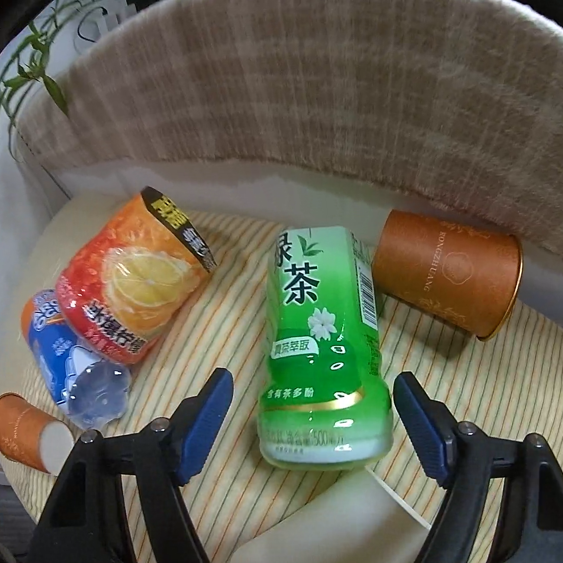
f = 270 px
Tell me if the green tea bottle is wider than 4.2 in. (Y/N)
N

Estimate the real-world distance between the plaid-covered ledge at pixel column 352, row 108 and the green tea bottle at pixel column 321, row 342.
4.5 in

